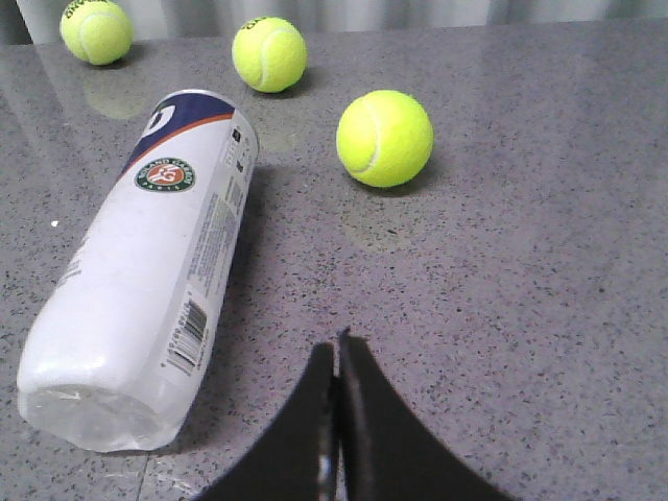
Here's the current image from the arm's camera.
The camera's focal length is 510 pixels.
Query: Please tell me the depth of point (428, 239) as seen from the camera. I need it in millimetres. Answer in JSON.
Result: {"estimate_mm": 331}
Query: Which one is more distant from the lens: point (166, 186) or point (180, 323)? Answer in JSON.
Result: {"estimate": "point (166, 186)"}
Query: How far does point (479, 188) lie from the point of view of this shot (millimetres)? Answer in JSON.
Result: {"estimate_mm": 368}
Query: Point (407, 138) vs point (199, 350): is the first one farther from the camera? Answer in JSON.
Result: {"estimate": true}
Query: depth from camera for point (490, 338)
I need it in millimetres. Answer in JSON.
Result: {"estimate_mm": 272}
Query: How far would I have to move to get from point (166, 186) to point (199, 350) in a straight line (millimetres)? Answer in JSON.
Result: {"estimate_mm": 89}
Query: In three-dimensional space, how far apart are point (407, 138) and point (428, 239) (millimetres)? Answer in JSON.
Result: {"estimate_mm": 68}
